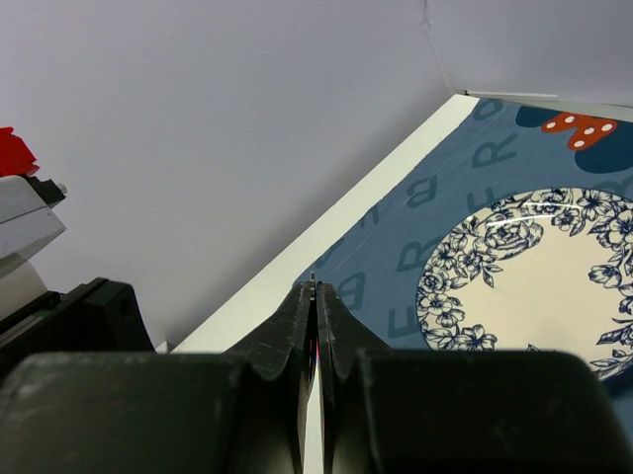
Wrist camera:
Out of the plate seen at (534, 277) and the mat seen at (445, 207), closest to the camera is the plate.
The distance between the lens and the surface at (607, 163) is 40cm.
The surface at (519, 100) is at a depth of 55cm.
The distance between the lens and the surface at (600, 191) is 35cm.
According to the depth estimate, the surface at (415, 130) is 68cm from the camera.
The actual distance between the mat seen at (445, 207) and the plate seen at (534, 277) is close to 17cm.
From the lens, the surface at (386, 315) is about 45cm away.
